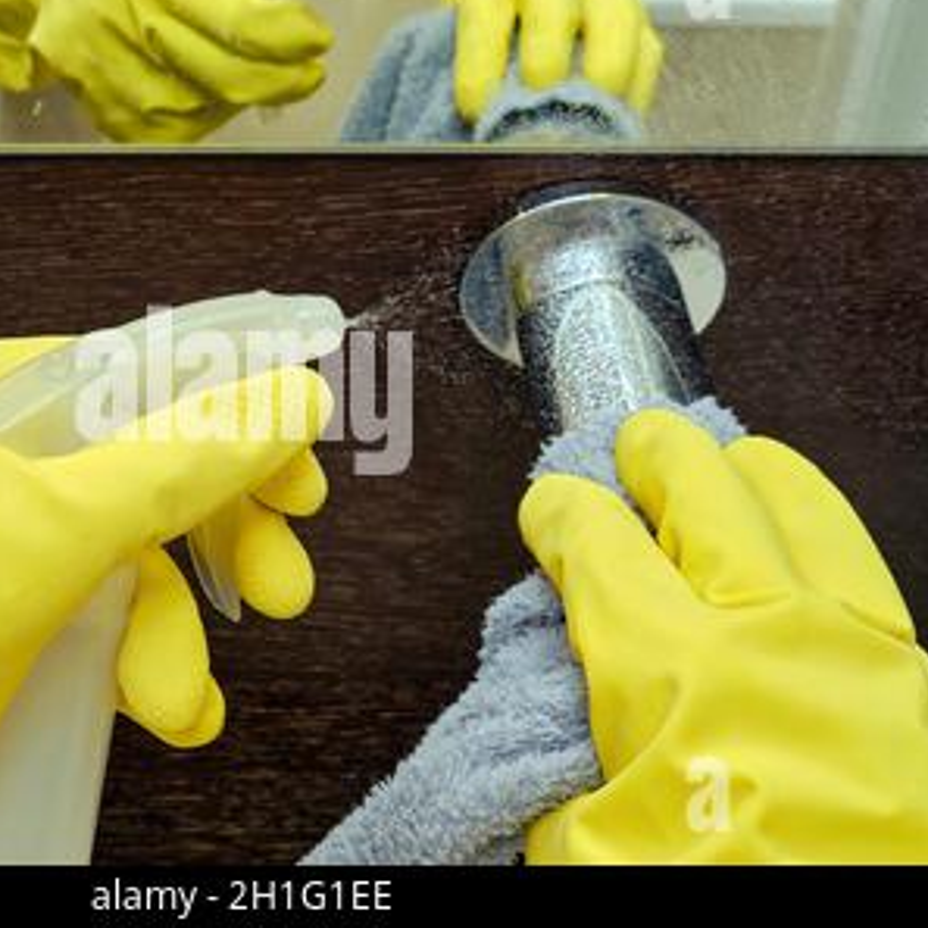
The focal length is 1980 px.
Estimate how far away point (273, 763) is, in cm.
91.8
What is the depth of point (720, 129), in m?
0.80
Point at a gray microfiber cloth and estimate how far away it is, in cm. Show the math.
Pixel: (501, 717)
Opposite edges: (420, 863), (701, 401)
Size in the image = √((701 - 420)² + (863 - 401)²) = 541 px
Physical size ≈ 18.0 cm
Depth = focal length × physical size / size in the image = 1980 × 18.0 / 541 = 65.9 cm
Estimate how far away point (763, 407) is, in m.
0.84
